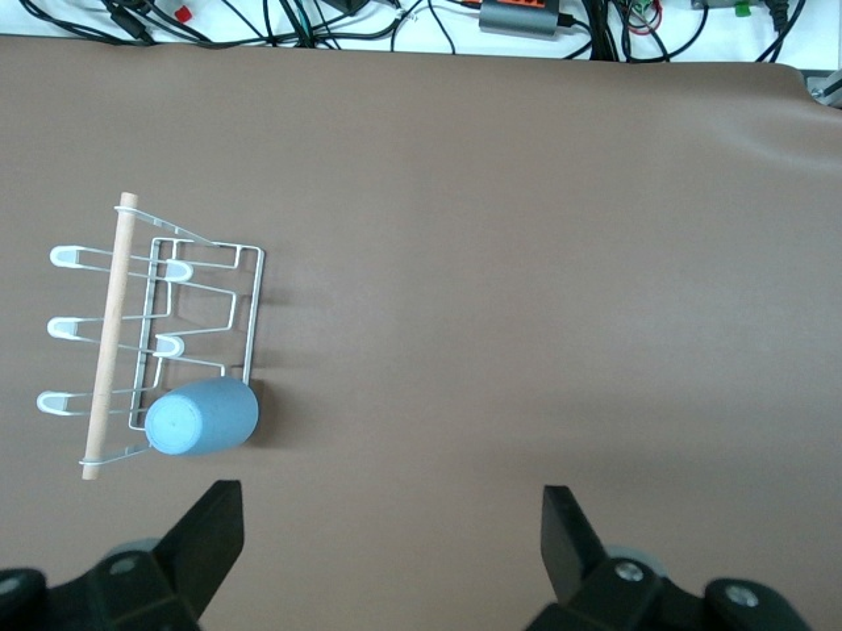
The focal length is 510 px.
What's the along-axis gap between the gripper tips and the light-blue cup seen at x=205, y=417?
281 millimeters.
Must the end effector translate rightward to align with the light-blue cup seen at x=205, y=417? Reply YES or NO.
NO.
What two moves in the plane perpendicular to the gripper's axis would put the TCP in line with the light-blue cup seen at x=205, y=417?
184 millimeters left, then 48 millimeters down.
